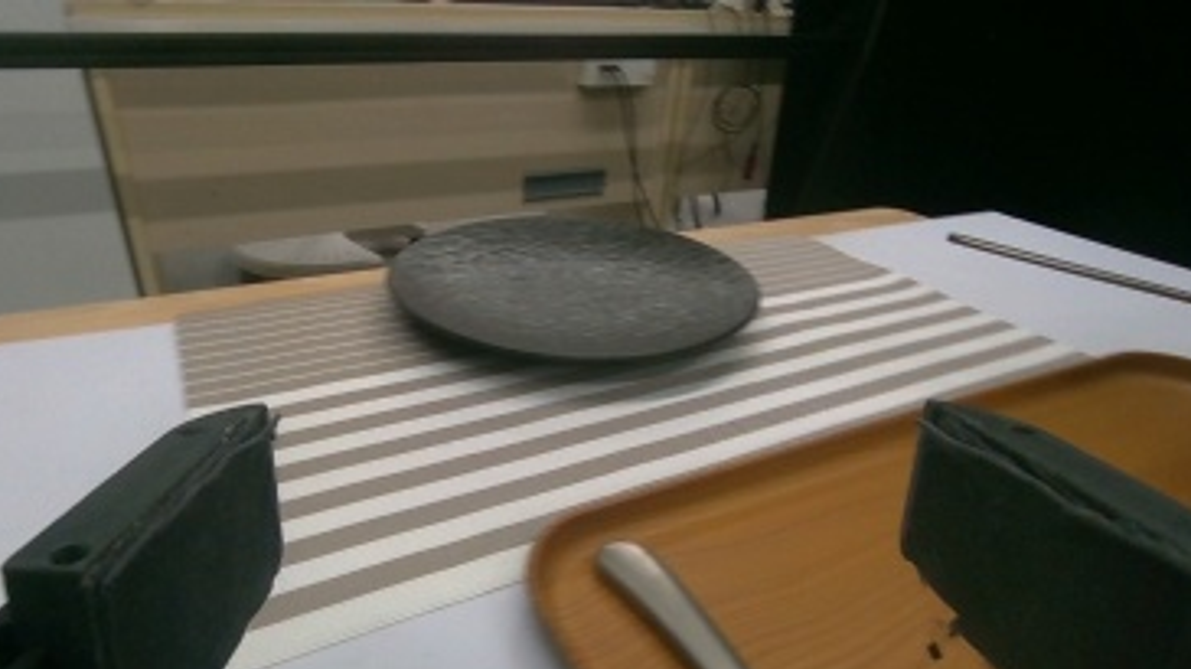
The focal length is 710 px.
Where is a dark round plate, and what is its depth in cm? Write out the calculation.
Pixel: (572, 285)
Endpoints: (389, 290), (758, 290)
Size in pixels = 758 - 389 = 369 px
Actual size ≈ 20.1 cm
Distance = focal length · actual size / size in pixels = 710 · 20.1 / 369 = 38.7 cm
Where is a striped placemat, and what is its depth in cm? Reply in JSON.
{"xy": [474, 432], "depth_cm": 29.9}
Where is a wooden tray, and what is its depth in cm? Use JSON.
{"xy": [830, 540], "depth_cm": 24.4}
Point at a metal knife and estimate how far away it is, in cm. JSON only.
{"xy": [703, 651], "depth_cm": 19.4}
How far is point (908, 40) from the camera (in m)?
1.336
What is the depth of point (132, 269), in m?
1.302
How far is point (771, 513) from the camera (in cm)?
25.5
